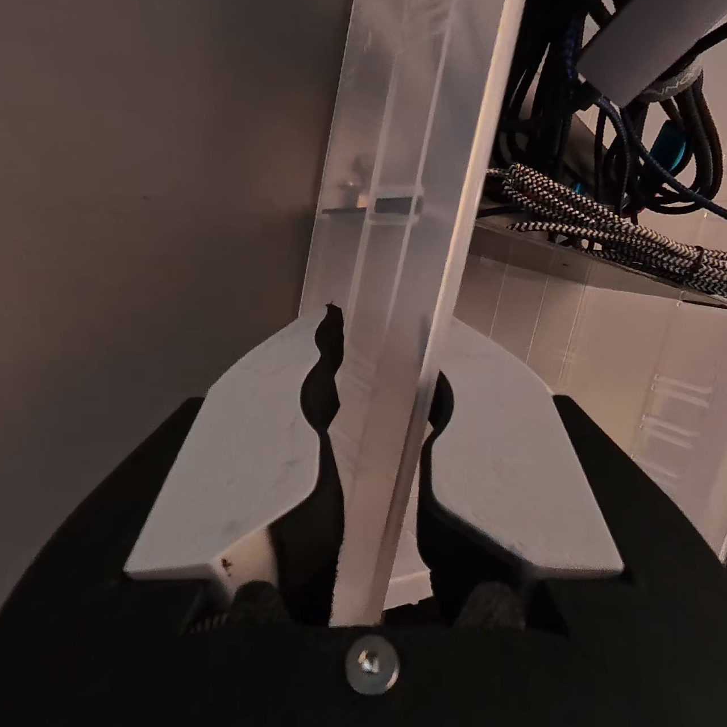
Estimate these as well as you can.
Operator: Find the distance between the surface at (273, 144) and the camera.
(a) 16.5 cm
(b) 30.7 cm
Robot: (a) 16.5 cm
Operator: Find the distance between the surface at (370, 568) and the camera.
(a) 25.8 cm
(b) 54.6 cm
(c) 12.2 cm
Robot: (c) 12.2 cm
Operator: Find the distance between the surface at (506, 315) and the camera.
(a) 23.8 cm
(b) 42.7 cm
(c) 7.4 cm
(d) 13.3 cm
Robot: (a) 23.8 cm
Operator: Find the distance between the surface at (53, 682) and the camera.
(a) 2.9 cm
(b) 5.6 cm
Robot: (b) 5.6 cm
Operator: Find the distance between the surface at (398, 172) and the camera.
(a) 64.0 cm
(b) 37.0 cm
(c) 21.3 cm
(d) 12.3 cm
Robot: (d) 12.3 cm
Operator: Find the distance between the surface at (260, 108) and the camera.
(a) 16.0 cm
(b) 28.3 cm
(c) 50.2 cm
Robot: (a) 16.0 cm
